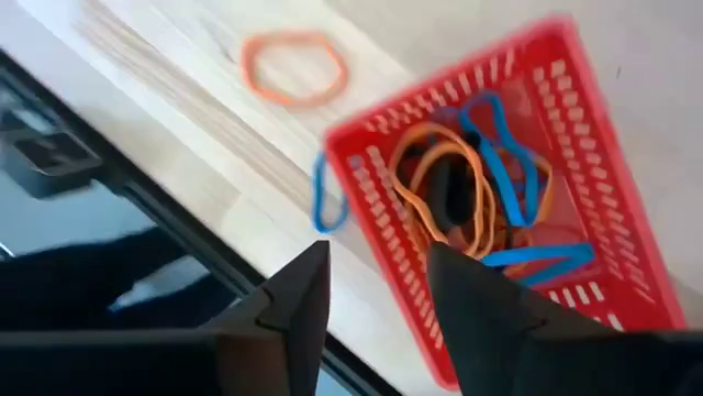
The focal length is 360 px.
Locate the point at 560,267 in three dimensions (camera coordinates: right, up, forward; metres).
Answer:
(0.120, -0.041, 0.202)

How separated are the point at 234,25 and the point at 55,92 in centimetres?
18.9

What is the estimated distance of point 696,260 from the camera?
0.191m

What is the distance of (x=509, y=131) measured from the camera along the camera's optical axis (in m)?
0.195

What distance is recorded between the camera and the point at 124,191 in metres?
0.298

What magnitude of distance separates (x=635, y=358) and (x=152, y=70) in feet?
1.010

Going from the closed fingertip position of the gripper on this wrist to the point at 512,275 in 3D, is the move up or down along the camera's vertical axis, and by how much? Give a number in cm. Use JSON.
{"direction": "down", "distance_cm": 2.8}

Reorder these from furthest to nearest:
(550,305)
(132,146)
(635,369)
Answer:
(132,146)
(550,305)
(635,369)

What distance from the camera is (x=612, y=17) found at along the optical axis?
0.174 m

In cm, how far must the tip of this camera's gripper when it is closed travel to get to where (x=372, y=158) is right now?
10.3

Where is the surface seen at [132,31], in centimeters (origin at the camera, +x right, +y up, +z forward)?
(-16.0, 12.1, 26.0)

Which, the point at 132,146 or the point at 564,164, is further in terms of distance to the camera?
the point at 132,146

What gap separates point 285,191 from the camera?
25.6 centimetres

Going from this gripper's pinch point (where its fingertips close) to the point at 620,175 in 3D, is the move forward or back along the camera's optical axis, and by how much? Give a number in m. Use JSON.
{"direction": "forward", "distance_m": 0.033}

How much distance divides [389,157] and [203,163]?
148mm

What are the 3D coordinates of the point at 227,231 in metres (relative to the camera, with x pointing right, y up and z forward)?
(-0.097, -0.028, 0.282)

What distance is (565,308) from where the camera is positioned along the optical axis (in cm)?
6.6

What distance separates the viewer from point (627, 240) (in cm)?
15.9

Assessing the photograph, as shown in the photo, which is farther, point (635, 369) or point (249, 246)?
point (249, 246)

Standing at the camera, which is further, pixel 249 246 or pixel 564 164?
pixel 249 246

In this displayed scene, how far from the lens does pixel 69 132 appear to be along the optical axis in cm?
28.8

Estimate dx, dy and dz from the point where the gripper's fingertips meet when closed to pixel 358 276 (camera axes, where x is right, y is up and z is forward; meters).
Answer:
(-0.004, -0.039, 0.147)

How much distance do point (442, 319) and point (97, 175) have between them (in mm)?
304

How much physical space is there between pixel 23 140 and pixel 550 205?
1.189 feet

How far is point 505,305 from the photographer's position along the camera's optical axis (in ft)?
0.220

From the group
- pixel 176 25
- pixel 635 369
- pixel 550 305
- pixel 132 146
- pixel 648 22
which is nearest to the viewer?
pixel 635 369
